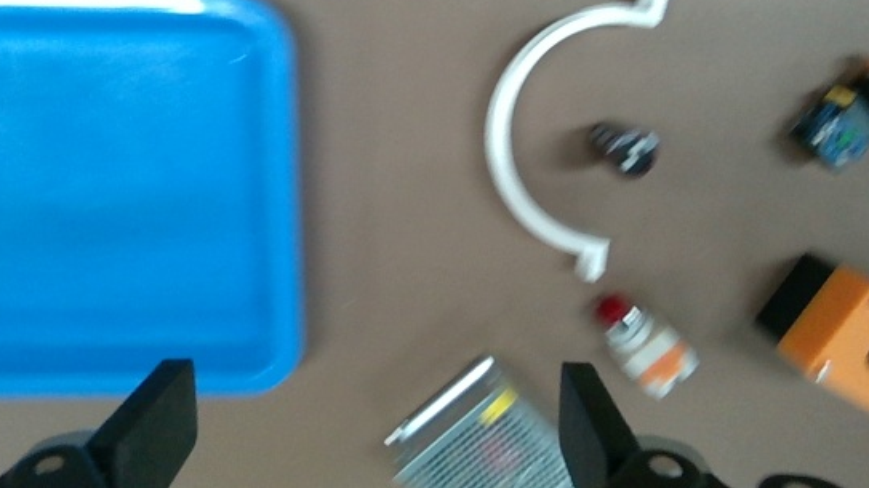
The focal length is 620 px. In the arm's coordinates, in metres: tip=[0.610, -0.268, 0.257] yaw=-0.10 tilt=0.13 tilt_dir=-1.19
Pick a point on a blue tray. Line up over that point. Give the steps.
Blue tray: at (100, 172)
Going straight down, the gripper lands at: (377, 176)
Gap right in the image ≈ -0.184 m
Gap up in the image ≈ 0.010 m
Image right, in the arm's axes = (cos(yaw), sin(yaw)) = (cos(-0.10), sin(-0.10)) = (0.995, -0.100)
Image up, in the arm's axes = (-sin(yaw), cos(yaw)) = (0.100, 0.995)
Move = gap right · image right + gap up · image up = -0.184 · (0.995, -0.100) + 0.010 · (0.100, 0.995) = (-0.182, 0.028) m
New position = tip + move = (0.610, -0.268) + (-0.182, 0.028) = (0.428, -0.240) m
Length of the move = √((-0.182)² + 0.028²) = 0.184 m
Lined up before moving (within 0.02 m)? 0.184 ≥ 0.02, so no
